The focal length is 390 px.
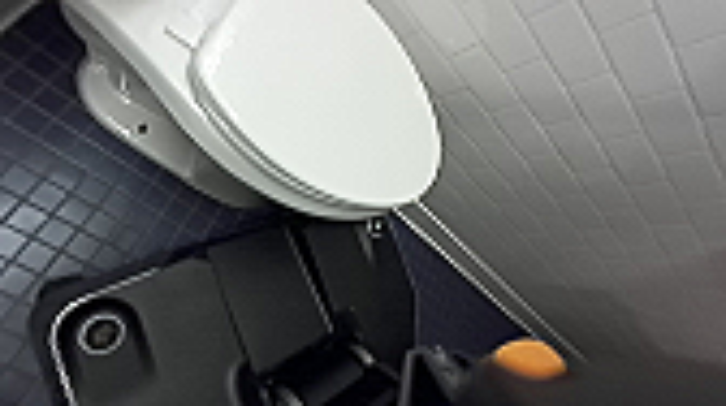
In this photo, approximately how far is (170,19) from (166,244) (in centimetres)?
51.8

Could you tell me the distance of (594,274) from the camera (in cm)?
120.8

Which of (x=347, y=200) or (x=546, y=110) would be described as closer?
(x=347, y=200)

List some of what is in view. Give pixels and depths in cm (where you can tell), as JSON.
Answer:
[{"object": "toilet", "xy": [118, 49]}, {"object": "lid", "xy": [326, 97], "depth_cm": 58.6}]

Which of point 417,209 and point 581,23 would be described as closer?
point 581,23

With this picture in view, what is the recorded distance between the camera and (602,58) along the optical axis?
62.9 centimetres

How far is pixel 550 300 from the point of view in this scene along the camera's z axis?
149.4cm

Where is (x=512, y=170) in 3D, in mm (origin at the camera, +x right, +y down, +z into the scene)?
(382, -107, 957)

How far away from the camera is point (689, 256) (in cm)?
96.0

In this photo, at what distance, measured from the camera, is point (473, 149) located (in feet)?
3.102

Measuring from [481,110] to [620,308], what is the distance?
973 mm

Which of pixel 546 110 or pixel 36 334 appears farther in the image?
pixel 546 110

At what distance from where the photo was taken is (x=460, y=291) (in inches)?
60.52

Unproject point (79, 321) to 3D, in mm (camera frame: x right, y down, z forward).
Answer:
(-372, 145, 516)

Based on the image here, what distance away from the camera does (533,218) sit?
1.090 m

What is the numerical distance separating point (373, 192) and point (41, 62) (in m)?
0.720

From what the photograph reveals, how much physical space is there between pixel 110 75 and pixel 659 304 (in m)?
1.611

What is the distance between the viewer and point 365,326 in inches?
31.31
